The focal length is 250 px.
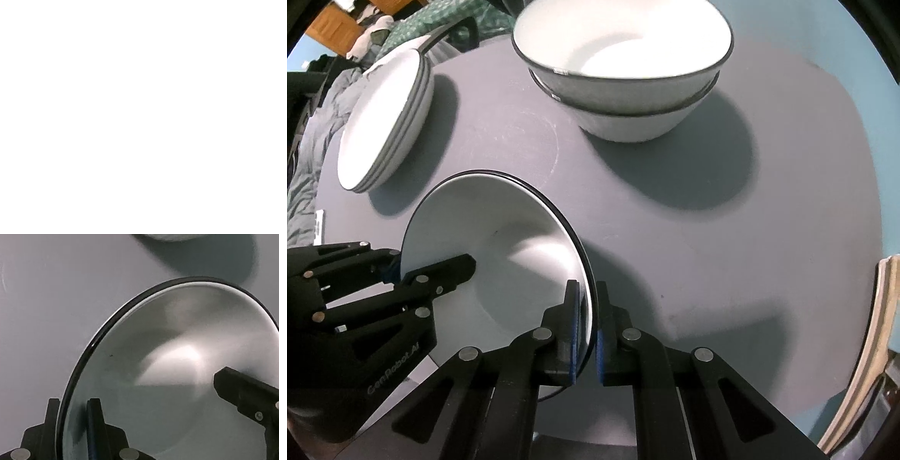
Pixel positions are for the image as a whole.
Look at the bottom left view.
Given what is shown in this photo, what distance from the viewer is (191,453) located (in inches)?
5.89

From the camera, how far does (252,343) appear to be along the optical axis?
0.130 metres

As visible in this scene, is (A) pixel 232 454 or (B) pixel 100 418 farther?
(A) pixel 232 454

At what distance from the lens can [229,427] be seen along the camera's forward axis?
0.146 metres

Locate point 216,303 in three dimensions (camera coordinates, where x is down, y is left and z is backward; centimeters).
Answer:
(-2.1, -3.9, -12.1)

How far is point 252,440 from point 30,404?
0.452 feet

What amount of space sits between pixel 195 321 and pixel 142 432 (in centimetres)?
7.2

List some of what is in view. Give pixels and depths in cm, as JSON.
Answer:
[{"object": "round grey table", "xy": [12, 236], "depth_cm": 13.6}]

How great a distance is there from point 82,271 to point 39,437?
0.358 feet

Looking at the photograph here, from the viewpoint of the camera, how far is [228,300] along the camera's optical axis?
11.6 centimetres

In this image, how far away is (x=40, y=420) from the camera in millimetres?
143

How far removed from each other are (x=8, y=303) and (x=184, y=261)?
0.132 metres

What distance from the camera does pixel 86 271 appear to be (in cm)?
15.6

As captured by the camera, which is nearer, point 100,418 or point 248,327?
point 100,418

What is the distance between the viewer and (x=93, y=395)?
12.7 centimetres

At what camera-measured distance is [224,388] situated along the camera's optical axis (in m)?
0.143

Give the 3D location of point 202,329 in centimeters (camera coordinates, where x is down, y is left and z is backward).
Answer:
(-1.0, -3.6, -14.0)
